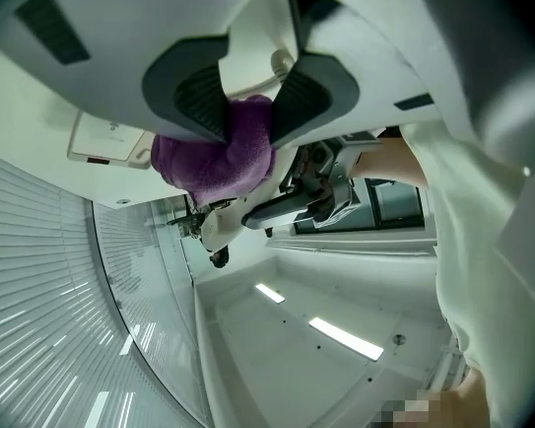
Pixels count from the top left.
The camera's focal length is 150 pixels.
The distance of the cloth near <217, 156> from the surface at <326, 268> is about 4.16 meters.
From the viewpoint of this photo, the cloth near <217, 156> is 0.10 meters away.
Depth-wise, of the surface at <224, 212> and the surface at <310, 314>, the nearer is the surface at <224, 212>.
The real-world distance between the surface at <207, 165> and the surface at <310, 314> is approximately 3.89 meters.
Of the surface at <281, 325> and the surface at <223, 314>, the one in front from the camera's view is the surface at <281, 325>.
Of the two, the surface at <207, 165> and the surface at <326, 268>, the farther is the surface at <326, 268>.
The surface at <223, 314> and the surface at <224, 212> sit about 4.78 meters from each other.
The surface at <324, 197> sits 0.20 meters from the camera.
